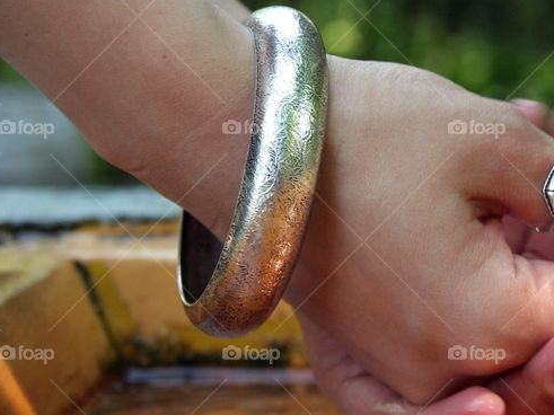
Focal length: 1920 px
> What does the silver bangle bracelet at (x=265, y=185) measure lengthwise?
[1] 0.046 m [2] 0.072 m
2
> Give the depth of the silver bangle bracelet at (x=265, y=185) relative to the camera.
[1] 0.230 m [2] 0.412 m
2
